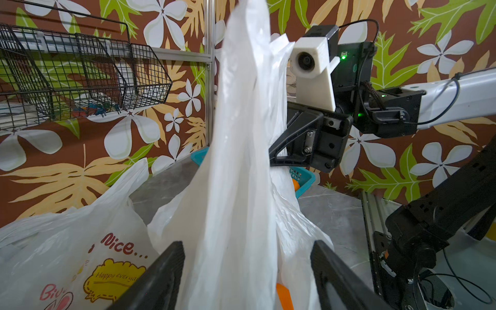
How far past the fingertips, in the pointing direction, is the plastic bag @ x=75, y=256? Approx. 12.0 centimetres.
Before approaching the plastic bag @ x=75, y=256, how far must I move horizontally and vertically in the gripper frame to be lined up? 28.2 centimetres left; 18.2 centimetres down.
